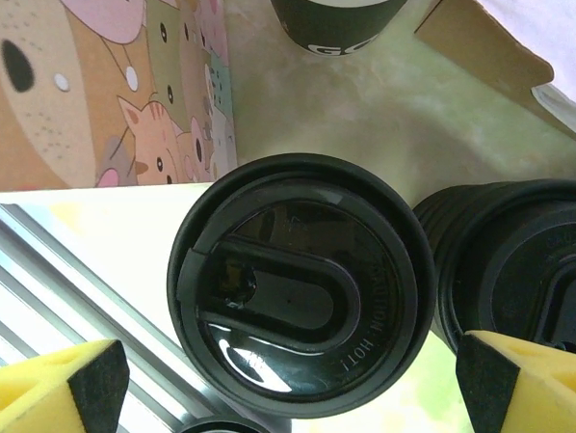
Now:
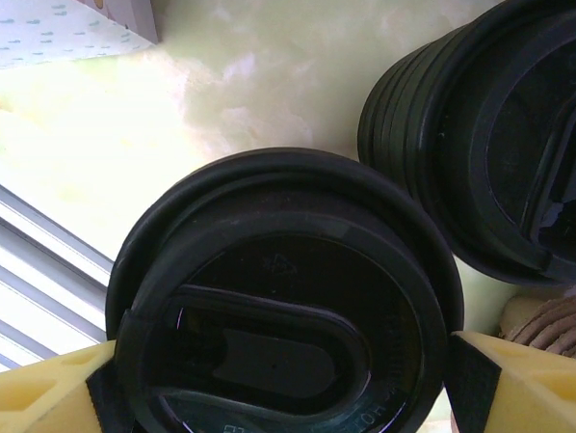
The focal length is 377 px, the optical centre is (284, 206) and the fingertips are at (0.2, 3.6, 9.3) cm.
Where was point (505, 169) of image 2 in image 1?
[505, 314]
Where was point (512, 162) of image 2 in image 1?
[511, 310]
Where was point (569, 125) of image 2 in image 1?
[551, 287]
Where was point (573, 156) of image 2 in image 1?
[557, 309]
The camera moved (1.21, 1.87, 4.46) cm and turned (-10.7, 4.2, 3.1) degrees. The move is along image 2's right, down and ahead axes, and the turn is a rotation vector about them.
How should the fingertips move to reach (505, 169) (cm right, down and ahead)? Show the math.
Match in image 1: (505, 314)
Lens distortion: small
Corrected for the turn = (505, 314) rotated by (10.7, -4.2, -3.1) degrees = (466, 228)
Parallax in y = 228 - 169 = 59 px
Pixels from centre = 228 - 206 = 22 px
Depth = (focal length · move down - pixels from centre · move ahead) / parallax = (377 · 1.87 - 22 · 4.46) / 59 = (704.99 - 98.12) / 59 = 606.87 / 59 = 10.3 cm
Right of the camera = (x - centre x) · depth / focal length = (505 - 284) · 10.3 / 377 = 6.0 cm
Down from the camera = (y - centre y) · depth / focal length = (169 - 206) · 10.3 / 377 = -1.0 cm
Offset = (right, down, depth) - fingertips = (6.0, -1.0, 10.3) - (0.2, 3.6, 9.3) = (5.8, -4.6, 1.0) cm
Is that point where the fingertips would close? no
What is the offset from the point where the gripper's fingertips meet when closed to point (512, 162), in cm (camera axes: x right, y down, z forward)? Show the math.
Match in image 1: (511, 310)
Lens distortion: small
Corrected for the turn = (511, 310) rotated by (10.7, -4.2, -3.1) degrees = (472, 224)
Parallax in y = 224 - 162 = 62 px
Pixels from centre = 224 - 206 = 18 px
Depth = (focal length · move down - pixels from centre · move ahead) / parallax = (377 · 1.87 - 18 · 4.46) / 62 = (704.99 - 80.28) / 62 = 624.71 / 62 = 10.1 cm
Right of the camera = (x - centre x) · depth / focal length = (512 - 284) · 10.1 / 377 = 6.1 cm
Down from the camera = (y - centre y) · depth / focal length = (162 - 206) · 10.1 / 377 = -1.2 cm
Offset = (right, down, depth) - fingertips = (6.1, -1.2, 10.1) - (0.2, 3.6, 9.3) = (5.9, -4.8, 0.8) cm
Is that point where the fingertips would close? no
